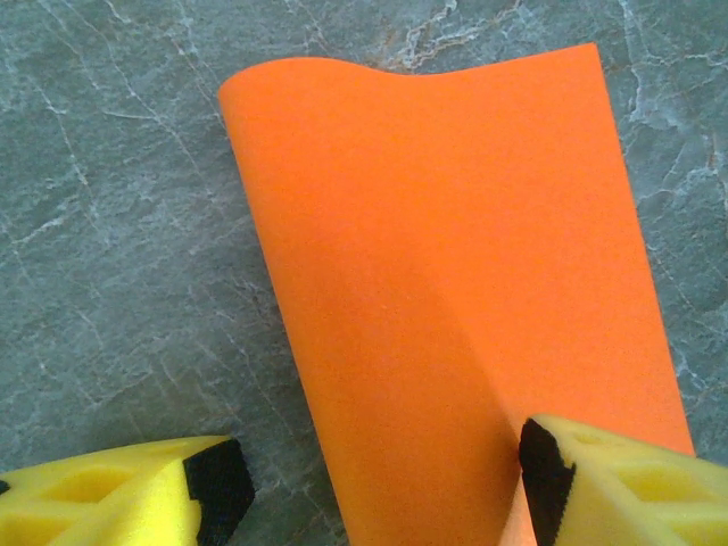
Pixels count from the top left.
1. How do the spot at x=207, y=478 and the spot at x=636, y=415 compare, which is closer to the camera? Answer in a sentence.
Of the spot at x=207, y=478 and the spot at x=636, y=415, nearest the camera position is the spot at x=207, y=478.
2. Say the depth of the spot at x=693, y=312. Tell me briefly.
The camera depth at the spot at x=693, y=312 is 109 mm.
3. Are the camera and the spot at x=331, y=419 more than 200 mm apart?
no
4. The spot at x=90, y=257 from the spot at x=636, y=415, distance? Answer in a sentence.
Going straight from the spot at x=90, y=257 to the spot at x=636, y=415 covers 123 mm.
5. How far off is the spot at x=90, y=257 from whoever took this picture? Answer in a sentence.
The spot at x=90, y=257 has a depth from the camera of 86 mm.
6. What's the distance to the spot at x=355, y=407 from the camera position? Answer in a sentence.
The estimated depth of the spot at x=355, y=407 from the camera is 84 mm.
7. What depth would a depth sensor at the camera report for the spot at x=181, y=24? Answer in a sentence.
The photo places the spot at x=181, y=24 at a depth of 89 mm.
